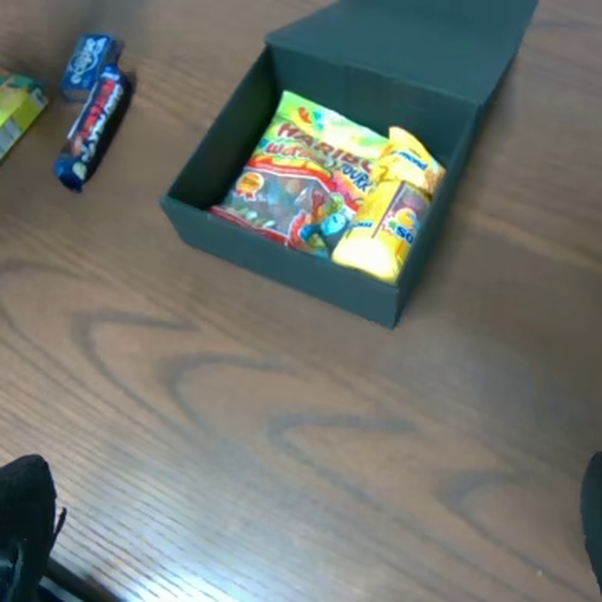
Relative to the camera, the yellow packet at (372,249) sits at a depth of 0.409 m.
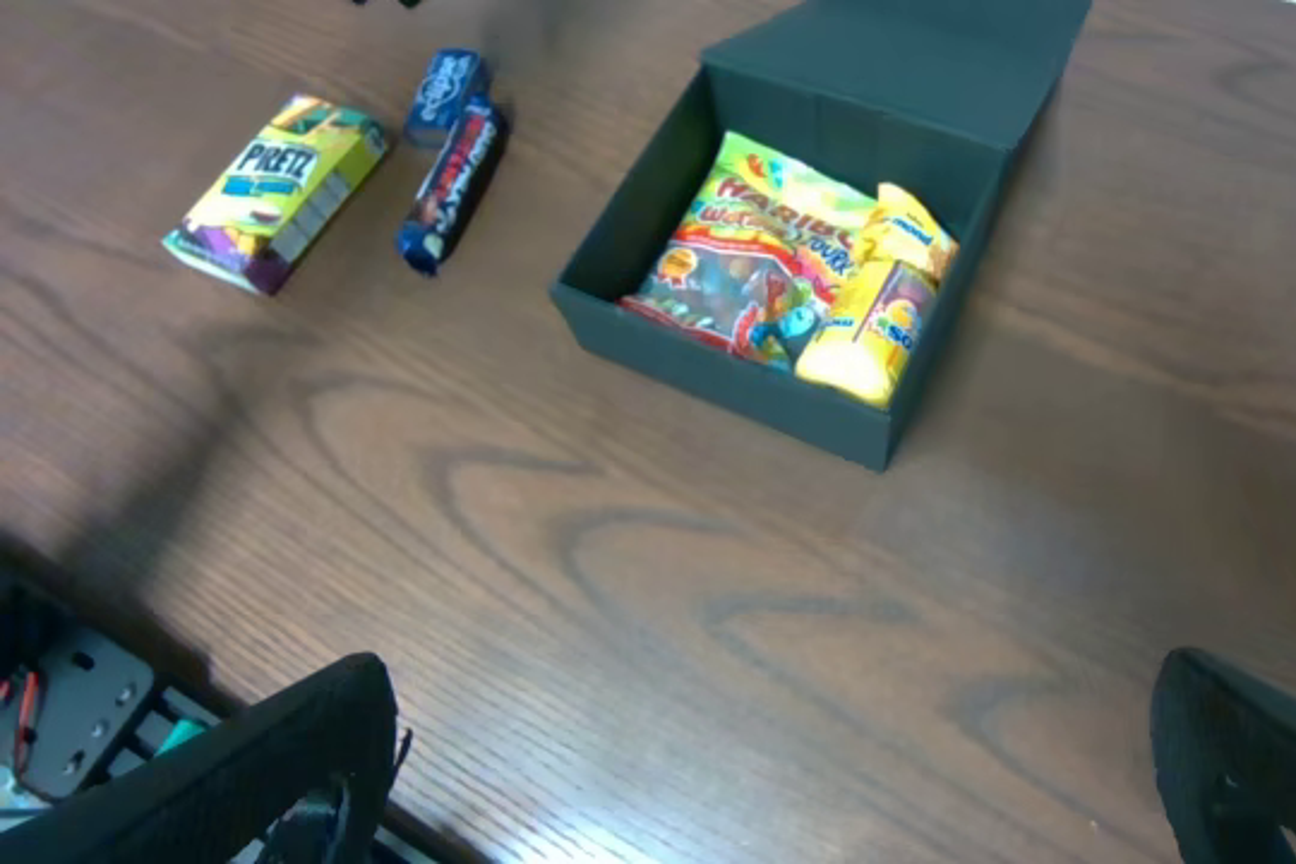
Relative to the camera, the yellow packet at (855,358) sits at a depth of 0.408 m.
